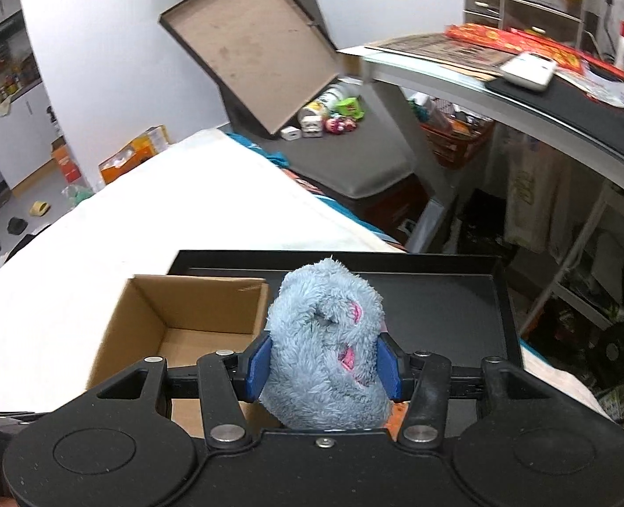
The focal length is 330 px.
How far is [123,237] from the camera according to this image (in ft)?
1.645

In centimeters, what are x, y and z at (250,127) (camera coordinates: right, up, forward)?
(-14.2, 29.0, 70.5)

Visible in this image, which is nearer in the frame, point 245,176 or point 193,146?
point 245,176

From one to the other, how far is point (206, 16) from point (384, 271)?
700 millimetres

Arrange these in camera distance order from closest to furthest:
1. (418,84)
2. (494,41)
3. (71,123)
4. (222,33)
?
(418,84) < (494,41) < (222,33) < (71,123)

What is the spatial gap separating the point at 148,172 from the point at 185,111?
1.015 meters

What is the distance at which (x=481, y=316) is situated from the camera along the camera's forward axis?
0.322 metres

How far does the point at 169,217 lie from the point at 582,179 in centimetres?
72.3

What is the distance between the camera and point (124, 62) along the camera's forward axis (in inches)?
44.43

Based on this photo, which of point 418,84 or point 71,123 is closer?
point 418,84

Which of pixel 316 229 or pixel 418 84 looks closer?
pixel 418 84

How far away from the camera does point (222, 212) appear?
500 mm

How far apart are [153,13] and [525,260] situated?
177.0cm

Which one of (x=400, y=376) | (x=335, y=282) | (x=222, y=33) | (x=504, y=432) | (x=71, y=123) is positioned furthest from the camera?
(x=71, y=123)

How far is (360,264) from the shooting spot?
0.376m

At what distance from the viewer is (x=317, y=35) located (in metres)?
0.759

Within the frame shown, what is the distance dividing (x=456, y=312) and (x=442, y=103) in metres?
0.491

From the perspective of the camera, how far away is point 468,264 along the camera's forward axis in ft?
1.157

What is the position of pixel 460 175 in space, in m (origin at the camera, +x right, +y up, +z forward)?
(0.324, 0.173, 0.653)

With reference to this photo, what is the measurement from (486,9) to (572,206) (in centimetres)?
38.5

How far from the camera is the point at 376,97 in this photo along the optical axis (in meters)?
0.373

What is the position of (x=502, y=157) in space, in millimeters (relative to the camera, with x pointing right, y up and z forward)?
(456, 236, 669)

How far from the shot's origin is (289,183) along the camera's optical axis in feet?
1.711
